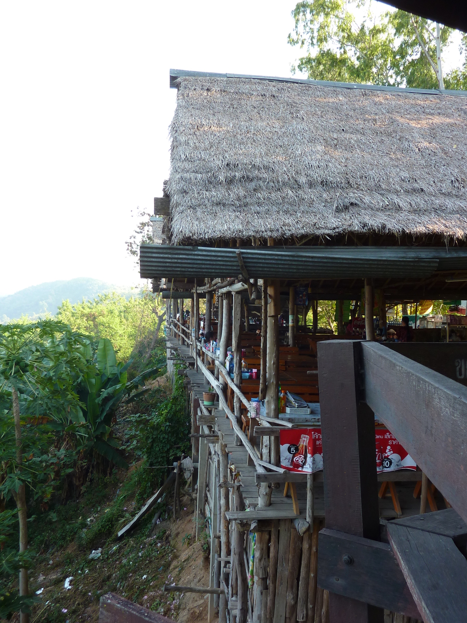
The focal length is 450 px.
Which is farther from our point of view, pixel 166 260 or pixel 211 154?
pixel 211 154

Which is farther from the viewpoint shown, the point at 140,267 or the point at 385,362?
the point at 140,267

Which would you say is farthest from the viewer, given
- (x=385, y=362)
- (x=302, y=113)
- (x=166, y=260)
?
(x=302, y=113)

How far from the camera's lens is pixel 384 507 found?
4307mm

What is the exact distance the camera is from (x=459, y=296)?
9.13 metres

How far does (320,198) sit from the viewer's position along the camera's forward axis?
4.49m

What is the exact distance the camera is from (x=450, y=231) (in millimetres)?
4010

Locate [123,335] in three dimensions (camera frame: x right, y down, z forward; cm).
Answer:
(-657, 142, 2672)

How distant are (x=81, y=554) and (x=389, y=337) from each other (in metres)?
8.48

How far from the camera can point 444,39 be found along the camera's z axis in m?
17.8

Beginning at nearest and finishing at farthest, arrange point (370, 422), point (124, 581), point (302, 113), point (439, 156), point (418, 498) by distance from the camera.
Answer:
point (370, 422)
point (418, 498)
point (439, 156)
point (302, 113)
point (124, 581)

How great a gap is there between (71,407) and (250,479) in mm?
6200

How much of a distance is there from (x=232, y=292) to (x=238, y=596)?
3698 millimetres

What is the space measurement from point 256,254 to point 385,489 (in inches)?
114

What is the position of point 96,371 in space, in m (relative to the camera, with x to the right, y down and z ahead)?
(-3.56, 1.56, 11.64)

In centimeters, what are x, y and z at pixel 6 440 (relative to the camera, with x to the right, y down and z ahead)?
(-338, 192, 667)

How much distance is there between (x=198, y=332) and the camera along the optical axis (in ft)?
34.7

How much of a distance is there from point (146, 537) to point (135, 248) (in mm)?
14573

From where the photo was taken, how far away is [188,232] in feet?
12.6

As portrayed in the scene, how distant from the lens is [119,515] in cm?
1105

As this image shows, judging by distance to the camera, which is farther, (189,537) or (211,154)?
(189,537)

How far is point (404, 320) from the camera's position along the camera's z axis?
10660 mm

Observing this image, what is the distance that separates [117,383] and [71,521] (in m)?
3.72
